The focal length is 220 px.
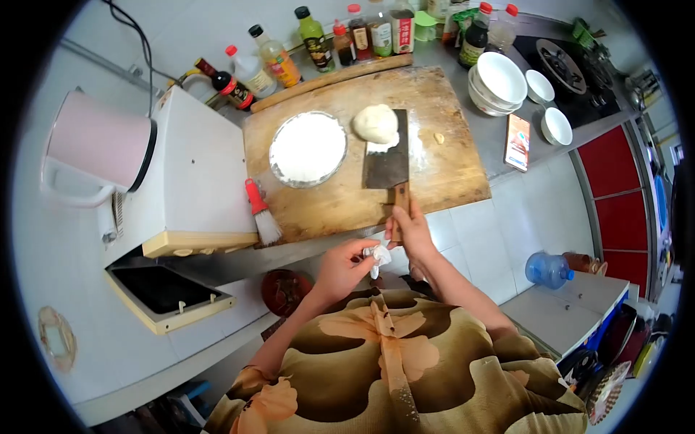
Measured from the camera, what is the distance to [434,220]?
4.051 ft

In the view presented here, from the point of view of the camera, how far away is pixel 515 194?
116.0 centimetres

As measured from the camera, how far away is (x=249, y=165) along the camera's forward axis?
0.559 metres

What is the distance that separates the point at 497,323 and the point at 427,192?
310 mm

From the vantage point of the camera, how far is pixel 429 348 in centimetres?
19.4

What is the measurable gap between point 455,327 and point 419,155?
0.379 meters

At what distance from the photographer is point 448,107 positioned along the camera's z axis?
0.484 m

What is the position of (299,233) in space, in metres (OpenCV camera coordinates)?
(-0.125, 0.043, 0.511)

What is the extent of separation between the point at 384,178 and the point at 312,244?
23.2 centimetres

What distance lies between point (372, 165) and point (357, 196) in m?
0.077

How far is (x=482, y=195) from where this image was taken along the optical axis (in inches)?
18.06

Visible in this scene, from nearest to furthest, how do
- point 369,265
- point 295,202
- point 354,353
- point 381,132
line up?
point 354,353 → point 369,265 → point 381,132 → point 295,202

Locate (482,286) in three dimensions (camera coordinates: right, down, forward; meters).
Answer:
(0.812, 0.447, 1.169)

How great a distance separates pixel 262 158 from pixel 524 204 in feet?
4.983

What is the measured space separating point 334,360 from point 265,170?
485 millimetres

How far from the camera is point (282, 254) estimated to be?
1.802ft

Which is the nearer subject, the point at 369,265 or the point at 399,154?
the point at 369,265

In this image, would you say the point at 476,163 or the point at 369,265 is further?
the point at 476,163

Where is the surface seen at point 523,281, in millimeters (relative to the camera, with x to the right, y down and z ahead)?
(1185, 459, 1165)

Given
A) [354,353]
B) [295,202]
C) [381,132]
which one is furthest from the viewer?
[295,202]

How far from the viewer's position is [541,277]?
3.549 feet

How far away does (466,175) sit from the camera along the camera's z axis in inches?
18.43

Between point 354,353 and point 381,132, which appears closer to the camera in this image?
point 354,353
